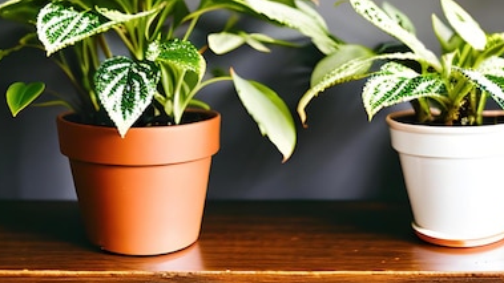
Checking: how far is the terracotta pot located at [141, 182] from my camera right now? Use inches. 32.6 in.
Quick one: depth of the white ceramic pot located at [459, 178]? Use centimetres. 83.2 cm.
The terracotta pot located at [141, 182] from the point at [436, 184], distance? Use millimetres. 264 mm.
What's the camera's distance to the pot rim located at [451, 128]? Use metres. 0.828 m.
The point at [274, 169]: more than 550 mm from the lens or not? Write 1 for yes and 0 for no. 1
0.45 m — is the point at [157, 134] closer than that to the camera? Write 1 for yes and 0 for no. 0
